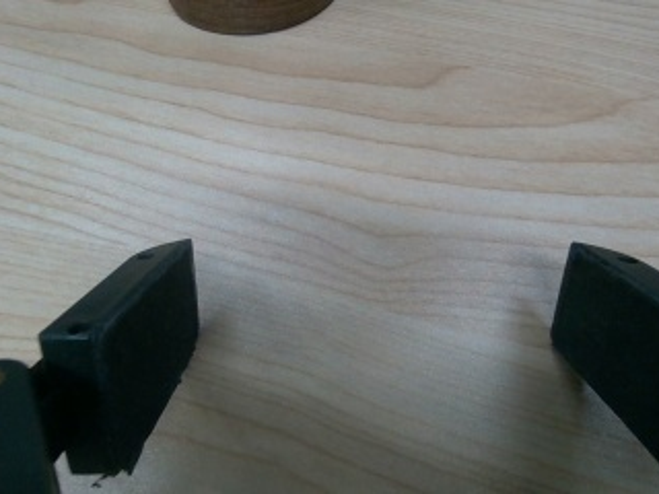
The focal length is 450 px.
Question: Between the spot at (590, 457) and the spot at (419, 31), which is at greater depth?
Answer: The spot at (419, 31), it's more distant.

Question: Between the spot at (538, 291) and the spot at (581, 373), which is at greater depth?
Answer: The spot at (538, 291), it's more distant.

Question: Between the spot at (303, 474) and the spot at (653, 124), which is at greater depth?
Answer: The spot at (653, 124), it's more distant.

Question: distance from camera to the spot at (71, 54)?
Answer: 5.7 in or so.

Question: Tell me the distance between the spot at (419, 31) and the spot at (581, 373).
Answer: approx 4.6 in

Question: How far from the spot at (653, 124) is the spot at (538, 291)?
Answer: Roughly 2.7 in in a straight line.

